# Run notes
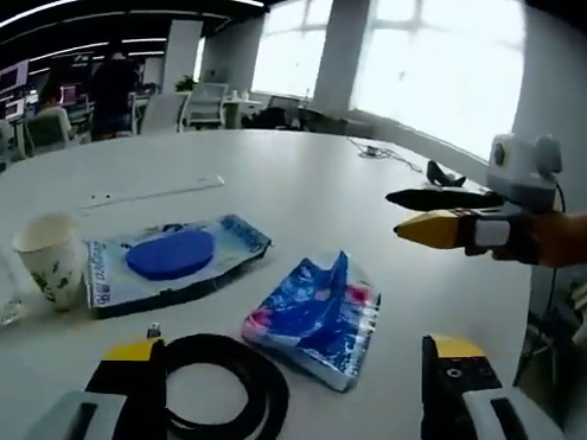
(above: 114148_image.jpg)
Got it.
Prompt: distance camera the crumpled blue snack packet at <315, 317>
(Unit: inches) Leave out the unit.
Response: 8.0

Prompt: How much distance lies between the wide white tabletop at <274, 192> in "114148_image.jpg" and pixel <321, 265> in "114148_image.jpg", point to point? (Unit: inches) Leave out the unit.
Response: 8.6

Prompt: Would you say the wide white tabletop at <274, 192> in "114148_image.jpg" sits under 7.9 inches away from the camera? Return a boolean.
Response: false

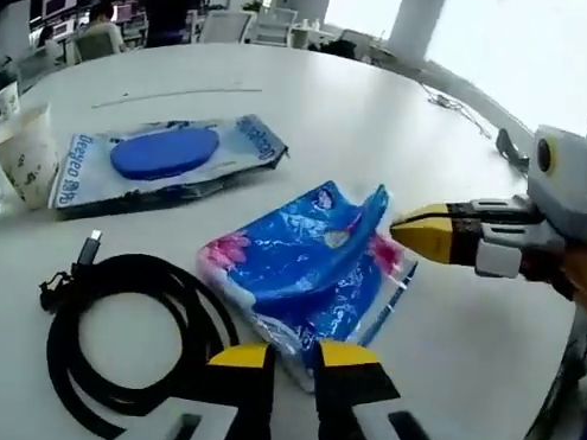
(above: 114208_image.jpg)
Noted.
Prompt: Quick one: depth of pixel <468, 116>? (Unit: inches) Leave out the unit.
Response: 33.5

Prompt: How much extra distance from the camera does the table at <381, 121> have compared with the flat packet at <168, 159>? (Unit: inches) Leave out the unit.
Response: 8.3

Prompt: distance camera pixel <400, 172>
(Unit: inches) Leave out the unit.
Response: 11.3

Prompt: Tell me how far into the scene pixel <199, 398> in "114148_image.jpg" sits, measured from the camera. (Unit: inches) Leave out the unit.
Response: 5.5

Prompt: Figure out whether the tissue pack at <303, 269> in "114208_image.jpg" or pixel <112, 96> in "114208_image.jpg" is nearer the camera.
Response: tissue pack at <303, 269> in "114208_image.jpg"

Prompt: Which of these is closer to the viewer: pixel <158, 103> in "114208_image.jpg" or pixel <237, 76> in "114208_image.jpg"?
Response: pixel <158, 103> in "114208_image.jpg"

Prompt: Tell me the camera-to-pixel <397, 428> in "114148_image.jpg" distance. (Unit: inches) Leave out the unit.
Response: 5.3

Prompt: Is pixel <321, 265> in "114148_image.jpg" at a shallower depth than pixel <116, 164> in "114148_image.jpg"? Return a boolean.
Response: true

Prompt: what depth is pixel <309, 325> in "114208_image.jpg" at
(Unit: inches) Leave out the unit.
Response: 4.8

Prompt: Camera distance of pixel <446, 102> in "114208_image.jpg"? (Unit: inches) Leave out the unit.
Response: 32.6

